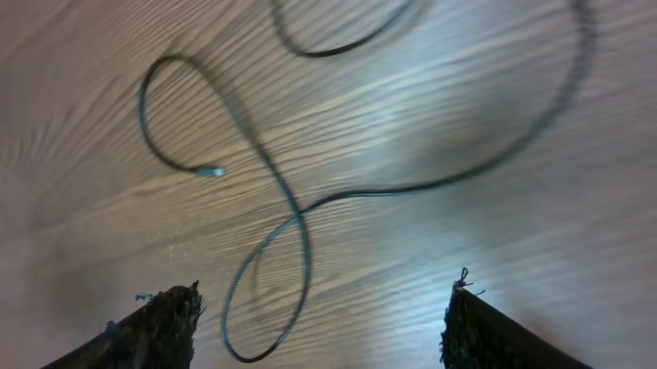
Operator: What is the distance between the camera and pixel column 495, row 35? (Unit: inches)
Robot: 9.7 inches
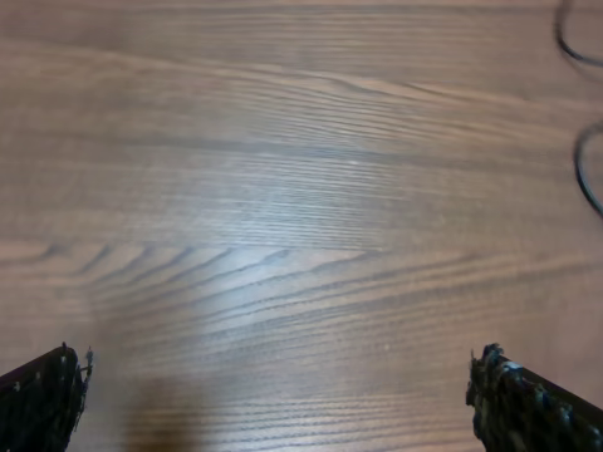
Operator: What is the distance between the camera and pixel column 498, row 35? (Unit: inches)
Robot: 17.0 inches
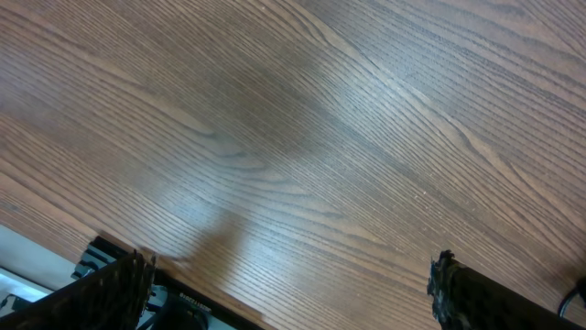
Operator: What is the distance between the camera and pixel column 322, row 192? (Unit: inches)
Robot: 14.1 inches
